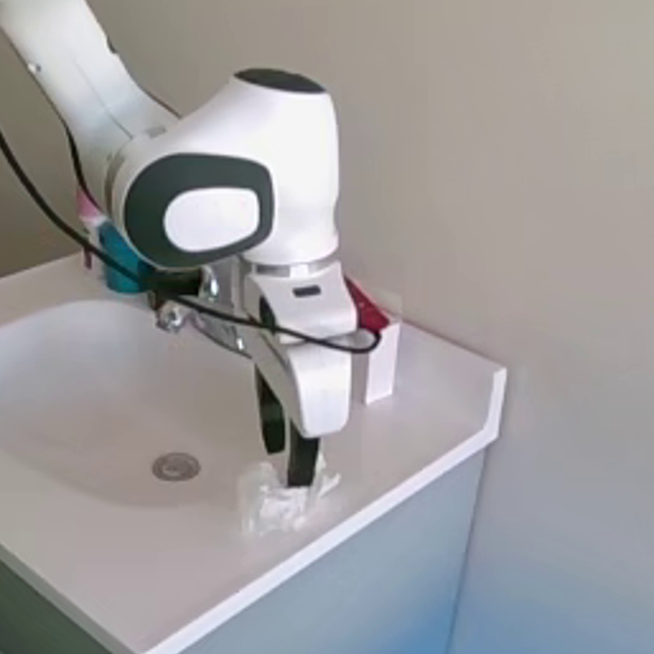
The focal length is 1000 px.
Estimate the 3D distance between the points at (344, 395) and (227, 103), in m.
0.229
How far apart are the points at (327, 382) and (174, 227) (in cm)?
16.4
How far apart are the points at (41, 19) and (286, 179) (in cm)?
20.0
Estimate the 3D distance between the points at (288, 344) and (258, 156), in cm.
13.8
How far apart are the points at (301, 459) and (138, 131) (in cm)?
29.2
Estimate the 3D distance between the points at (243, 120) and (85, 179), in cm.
15.0
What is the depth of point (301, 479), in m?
0.863
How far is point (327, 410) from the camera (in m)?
0.772
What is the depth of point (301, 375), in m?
0.754
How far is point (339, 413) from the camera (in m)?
0.777
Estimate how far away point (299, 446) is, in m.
0.834
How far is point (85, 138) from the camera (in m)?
0.765
